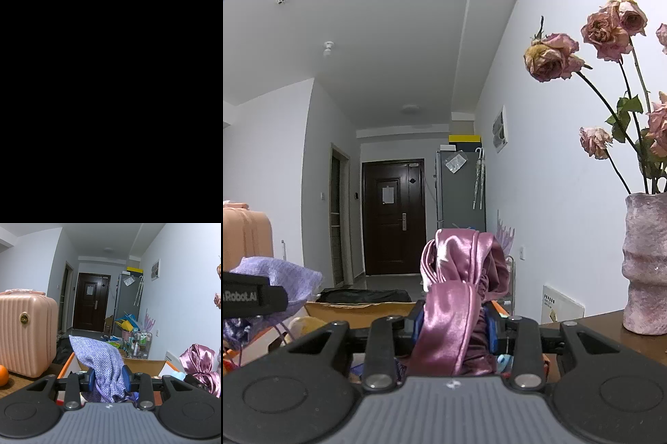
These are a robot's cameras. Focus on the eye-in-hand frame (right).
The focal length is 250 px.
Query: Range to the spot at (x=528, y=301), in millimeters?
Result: 1542 millimeters
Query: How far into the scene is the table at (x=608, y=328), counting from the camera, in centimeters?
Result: 36.3 centimeters
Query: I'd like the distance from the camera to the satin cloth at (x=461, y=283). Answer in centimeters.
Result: 11.6 centimeters
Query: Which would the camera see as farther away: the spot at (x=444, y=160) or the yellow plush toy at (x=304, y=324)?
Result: the spot at (x=444, y=160)
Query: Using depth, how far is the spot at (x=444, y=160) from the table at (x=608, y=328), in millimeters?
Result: 2727 millimeters
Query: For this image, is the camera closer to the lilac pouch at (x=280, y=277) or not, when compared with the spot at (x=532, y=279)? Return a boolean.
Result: true
